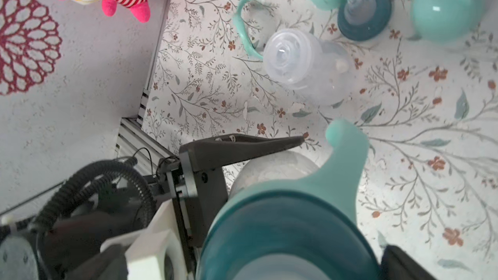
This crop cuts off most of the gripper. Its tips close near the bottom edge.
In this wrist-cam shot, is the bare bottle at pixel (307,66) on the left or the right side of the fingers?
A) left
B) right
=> B) right
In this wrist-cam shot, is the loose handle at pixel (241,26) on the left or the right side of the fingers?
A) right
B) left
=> B) left
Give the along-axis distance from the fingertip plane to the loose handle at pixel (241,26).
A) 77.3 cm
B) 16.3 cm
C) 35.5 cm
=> C) 35.5 cm
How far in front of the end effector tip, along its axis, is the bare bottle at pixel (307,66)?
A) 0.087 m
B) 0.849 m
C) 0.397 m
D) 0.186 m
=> D) 0.186 m
